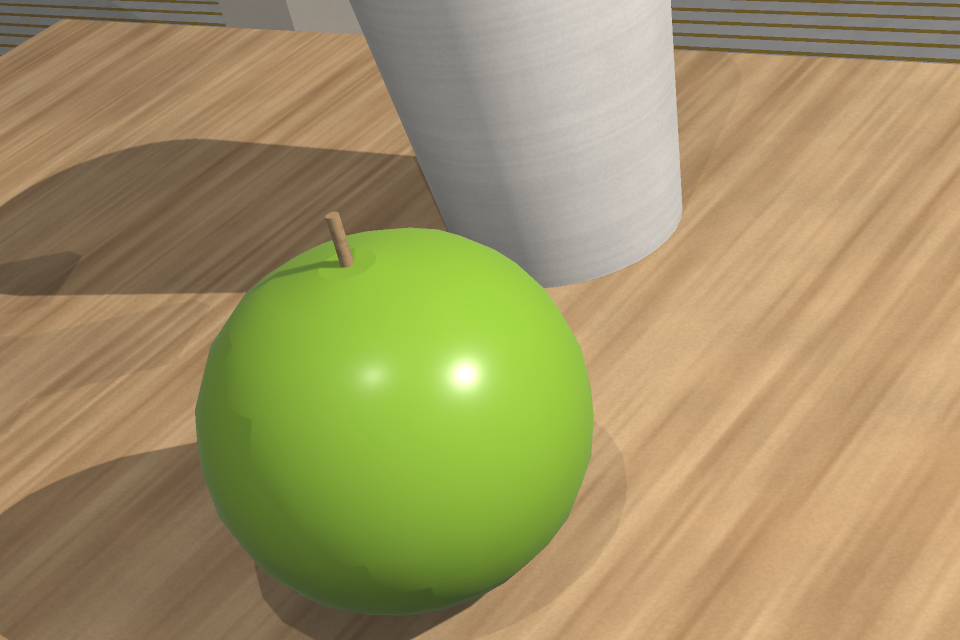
The spot at (575, 331) sits 420 mm from the camera.
The spot at (77, 617) is at a depth of 370 mm.
Between the spot at (320, 366) and the spot at (494, 355), the distance is 30 mm.
From the lens, the spot at (320, 366) is about 308 mm away.
